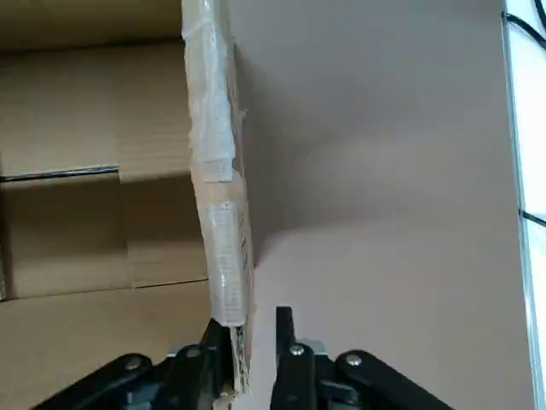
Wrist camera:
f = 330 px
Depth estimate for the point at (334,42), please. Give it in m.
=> 0.319 m.
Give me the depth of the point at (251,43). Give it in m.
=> 0.315 m.
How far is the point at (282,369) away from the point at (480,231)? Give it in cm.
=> 31.4 cm.
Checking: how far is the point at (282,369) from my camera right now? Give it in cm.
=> 9.9 cm.
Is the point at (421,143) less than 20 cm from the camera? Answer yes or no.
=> No.
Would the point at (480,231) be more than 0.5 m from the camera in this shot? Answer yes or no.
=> No.
